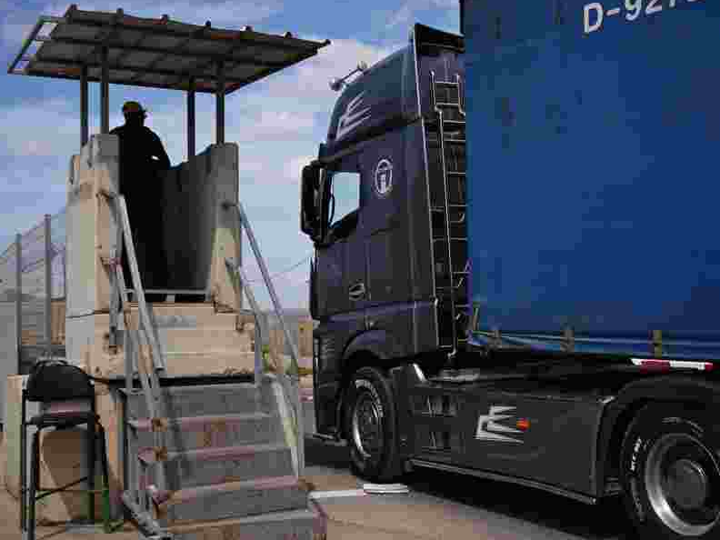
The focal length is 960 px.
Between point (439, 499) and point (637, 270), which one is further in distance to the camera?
point (439, 499)

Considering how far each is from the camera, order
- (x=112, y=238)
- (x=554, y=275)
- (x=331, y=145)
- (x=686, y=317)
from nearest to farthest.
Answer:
1. (x=686, y=317)
2. (x=554, y=275)
3. (x=112, y=238)
4. (x=331, y=145)

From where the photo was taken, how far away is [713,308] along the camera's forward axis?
5.82 metres

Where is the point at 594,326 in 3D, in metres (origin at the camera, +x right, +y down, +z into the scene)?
(1.64, 0.40, 6.69)

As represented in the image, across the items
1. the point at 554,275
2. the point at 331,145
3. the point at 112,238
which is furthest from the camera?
the point at 331,145

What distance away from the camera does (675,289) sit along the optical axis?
608cm

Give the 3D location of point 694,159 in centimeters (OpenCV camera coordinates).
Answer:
(209, -69, 596)

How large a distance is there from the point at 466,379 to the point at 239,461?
7.52 ft

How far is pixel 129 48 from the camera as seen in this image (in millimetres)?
9052

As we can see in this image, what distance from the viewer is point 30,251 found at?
12.9 metres

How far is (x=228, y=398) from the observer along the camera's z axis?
7.74m

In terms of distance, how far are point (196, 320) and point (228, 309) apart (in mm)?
369

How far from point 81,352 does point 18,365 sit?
582cm

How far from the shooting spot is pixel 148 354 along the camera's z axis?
7339 mm

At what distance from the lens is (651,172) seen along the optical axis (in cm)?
625

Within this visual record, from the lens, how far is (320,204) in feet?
34.0

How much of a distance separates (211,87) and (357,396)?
3.56m

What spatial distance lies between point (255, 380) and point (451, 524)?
6.53 ft

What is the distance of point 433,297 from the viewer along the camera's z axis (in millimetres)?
8582

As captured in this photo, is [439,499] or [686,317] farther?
[439,499]

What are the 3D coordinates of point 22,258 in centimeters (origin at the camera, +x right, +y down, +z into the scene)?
(-462, -16, 1330)

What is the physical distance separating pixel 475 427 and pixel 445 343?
2.98 ft

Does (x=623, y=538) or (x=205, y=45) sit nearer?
(x=623, y=538)
